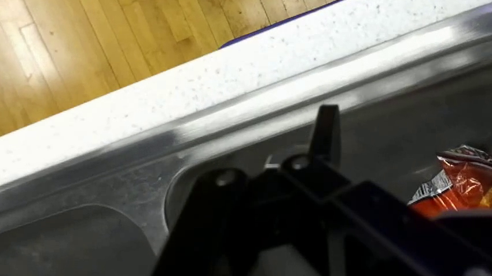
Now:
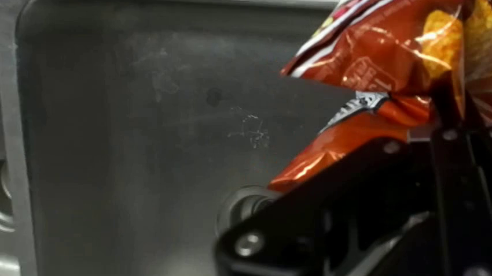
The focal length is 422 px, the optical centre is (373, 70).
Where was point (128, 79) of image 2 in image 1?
hidden
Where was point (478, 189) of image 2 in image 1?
on the gripper
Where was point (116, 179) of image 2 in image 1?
out of view
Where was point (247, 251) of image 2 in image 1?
on the gripper
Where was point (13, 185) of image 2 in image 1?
out of view
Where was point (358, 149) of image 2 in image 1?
on the gripper
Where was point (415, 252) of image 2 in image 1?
on the gripper
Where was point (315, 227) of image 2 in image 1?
on the gripper
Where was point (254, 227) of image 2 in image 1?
on the gripper
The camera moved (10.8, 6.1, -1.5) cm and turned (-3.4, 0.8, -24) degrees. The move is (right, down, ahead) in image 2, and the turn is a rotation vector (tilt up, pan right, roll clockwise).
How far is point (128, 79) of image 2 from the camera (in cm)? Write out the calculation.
Same point in image 1: hidden, so can't triangulate
Depth by eye ≈ 50.9 cm
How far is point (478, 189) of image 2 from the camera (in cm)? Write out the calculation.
Same point in image 1: it moves with the camera, so can't triangulate
Depth by eye ≈ 9.3 cm
